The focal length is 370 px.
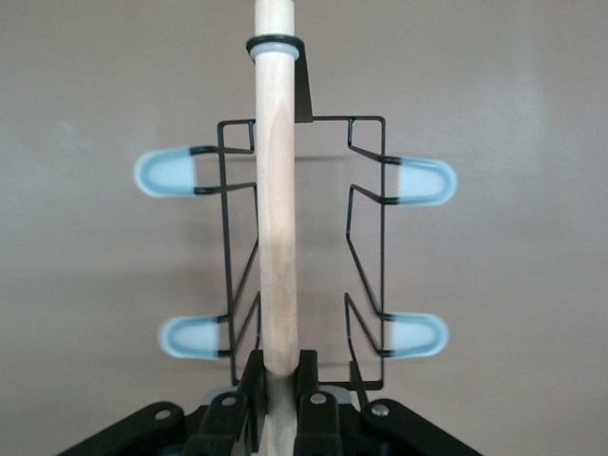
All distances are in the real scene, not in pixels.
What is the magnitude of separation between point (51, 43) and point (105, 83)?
7.0 cm

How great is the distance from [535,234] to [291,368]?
38.7 centimetres

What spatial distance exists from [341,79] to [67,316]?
0.40 m

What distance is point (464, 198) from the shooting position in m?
0.41

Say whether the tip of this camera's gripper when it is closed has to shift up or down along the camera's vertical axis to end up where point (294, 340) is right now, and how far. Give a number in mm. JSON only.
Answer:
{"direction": "up", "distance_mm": 20}

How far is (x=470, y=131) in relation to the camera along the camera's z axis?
41.0cm

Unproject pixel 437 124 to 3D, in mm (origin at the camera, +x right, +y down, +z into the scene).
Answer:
(146, -120, 409)

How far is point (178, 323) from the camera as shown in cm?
16.6

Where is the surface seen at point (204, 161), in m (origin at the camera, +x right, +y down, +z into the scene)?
(-0.112, -0.078, 0.404)

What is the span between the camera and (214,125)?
40.2 centimetres

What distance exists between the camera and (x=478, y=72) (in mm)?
408

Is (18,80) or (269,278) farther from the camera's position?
(18,80)

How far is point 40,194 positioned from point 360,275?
1.190 ft

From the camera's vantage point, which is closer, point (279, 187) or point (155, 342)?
point (279, 187)

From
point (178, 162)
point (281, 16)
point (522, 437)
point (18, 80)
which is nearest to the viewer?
point (281, 16)

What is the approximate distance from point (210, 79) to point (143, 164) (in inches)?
10.96

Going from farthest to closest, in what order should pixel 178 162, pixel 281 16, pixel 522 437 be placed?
pixel 522 437 → pixel 178 162 → pixel 281 16

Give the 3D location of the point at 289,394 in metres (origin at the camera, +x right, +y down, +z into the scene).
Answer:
(-0.007, 0.063, 0.142)

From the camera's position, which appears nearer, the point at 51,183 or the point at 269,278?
the point at 269,278

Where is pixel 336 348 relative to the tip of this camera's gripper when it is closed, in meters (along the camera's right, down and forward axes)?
(0.044, 0.069, 0.252)

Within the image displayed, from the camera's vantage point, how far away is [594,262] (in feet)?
1.38

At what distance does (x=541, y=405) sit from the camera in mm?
426

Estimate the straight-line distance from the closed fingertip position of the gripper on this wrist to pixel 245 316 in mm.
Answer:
254

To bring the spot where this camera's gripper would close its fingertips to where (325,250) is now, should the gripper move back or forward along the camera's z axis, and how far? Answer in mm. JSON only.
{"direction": "forward", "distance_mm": 247}

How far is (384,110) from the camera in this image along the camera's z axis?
407 millimetres

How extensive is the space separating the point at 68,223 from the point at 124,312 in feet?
0.38

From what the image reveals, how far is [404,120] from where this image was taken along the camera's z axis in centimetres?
40.8
